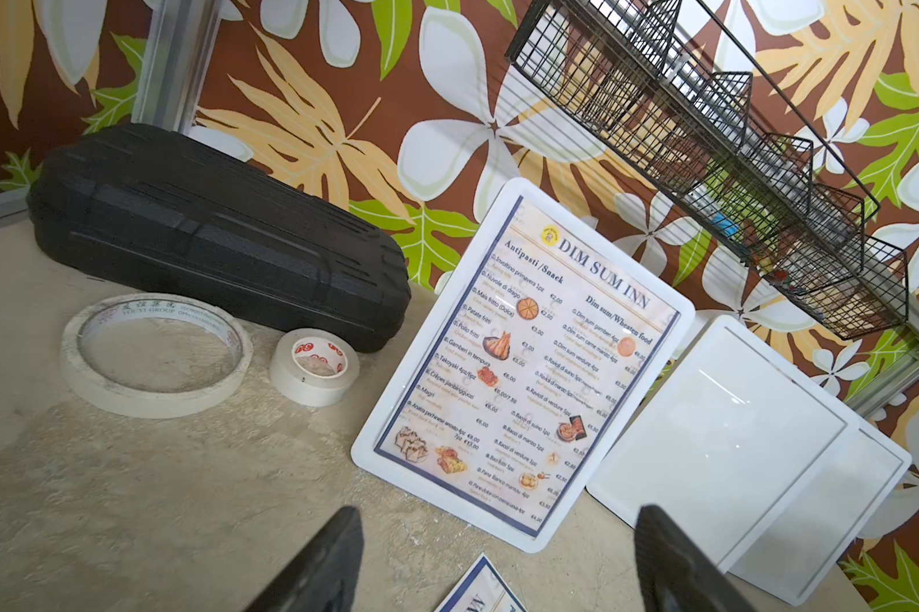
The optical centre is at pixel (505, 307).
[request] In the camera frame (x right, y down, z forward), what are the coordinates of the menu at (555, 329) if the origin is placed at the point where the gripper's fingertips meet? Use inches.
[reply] (1.4, -1.4, 7.1)
